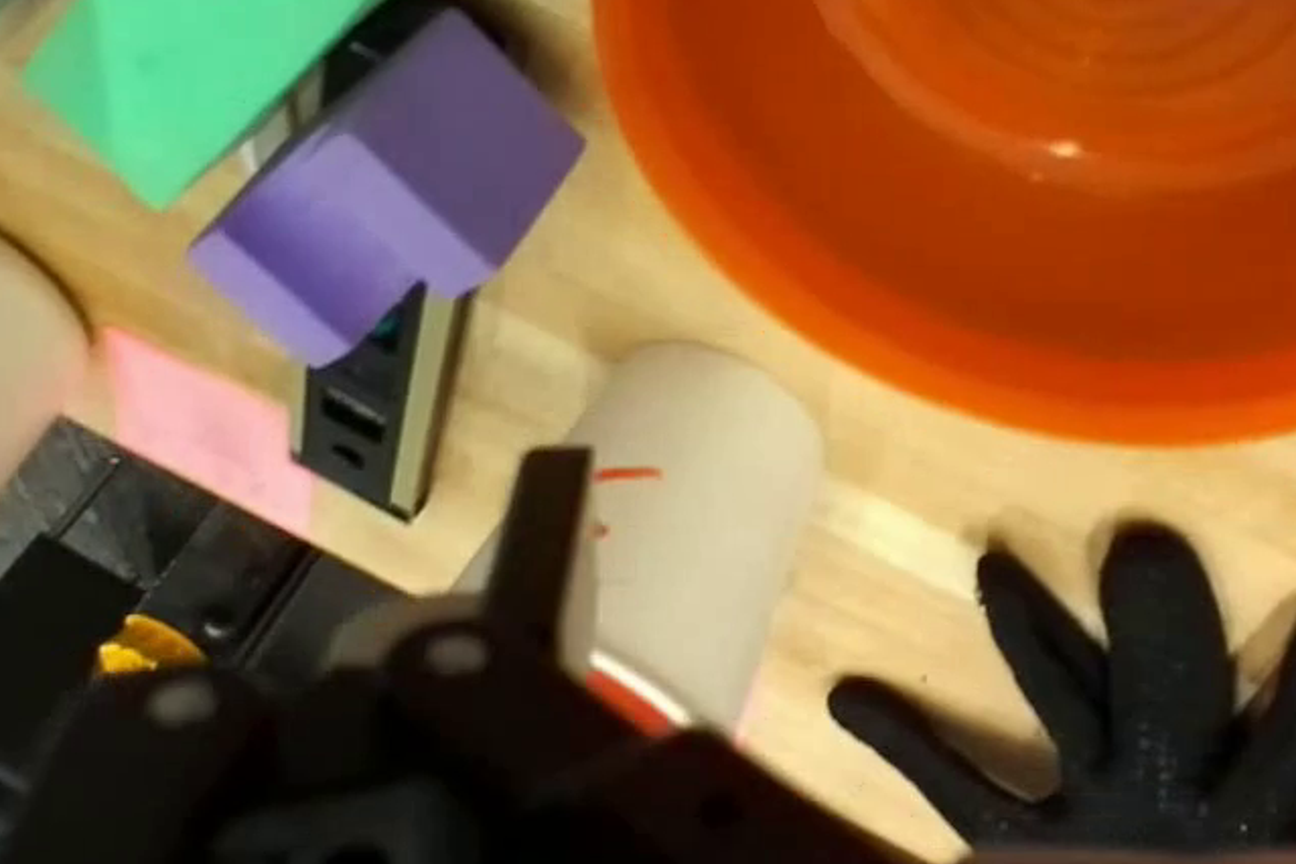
With the gripper opened to 1.7 cm, will the purple block fit between the fingers? No
Is the glove or is the purple block the farther one from the camera? The glove
How far apart are the purple block at [402, 197] and the glove at [1195, 779] in real space, point to point in cm? Roughly 24.4 cm
